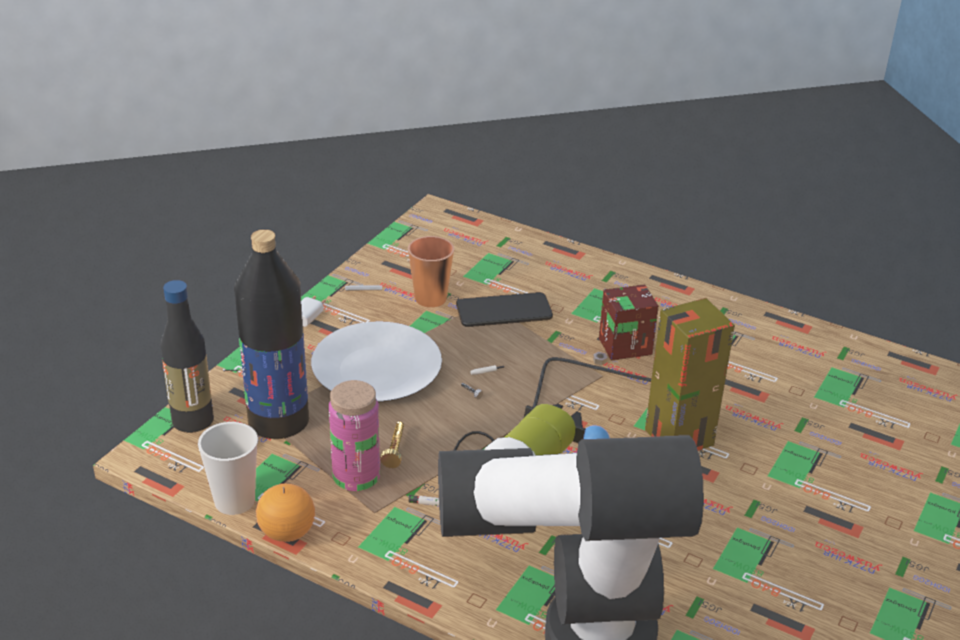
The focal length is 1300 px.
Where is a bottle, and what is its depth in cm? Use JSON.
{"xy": [271, 342], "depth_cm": 173.9}
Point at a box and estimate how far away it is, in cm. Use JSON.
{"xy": [689, 372], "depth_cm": 174.2}
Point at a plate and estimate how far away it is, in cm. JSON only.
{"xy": [378, 358], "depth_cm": 199.0}
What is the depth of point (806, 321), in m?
2.109
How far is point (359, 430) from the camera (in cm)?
168.8
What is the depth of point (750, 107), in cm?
480.8
